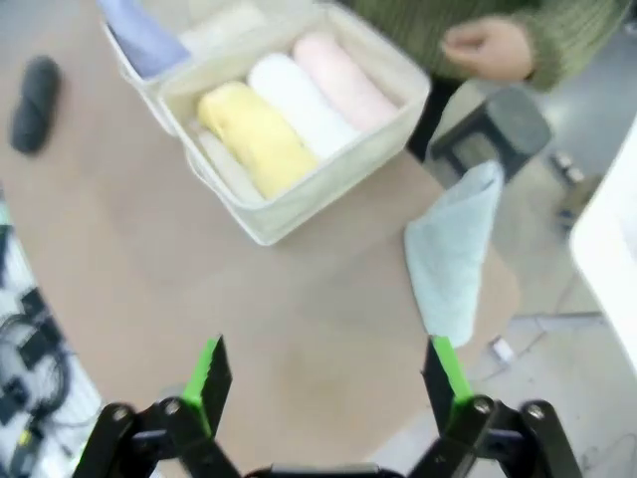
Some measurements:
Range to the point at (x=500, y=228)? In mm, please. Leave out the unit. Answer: 1483
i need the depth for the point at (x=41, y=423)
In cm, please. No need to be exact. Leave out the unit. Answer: 52
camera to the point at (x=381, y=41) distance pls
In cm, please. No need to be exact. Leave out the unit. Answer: 42
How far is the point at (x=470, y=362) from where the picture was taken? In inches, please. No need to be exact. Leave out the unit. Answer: 19
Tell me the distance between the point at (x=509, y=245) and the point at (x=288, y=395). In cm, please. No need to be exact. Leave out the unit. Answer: 137
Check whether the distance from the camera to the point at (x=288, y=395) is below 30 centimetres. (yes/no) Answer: No
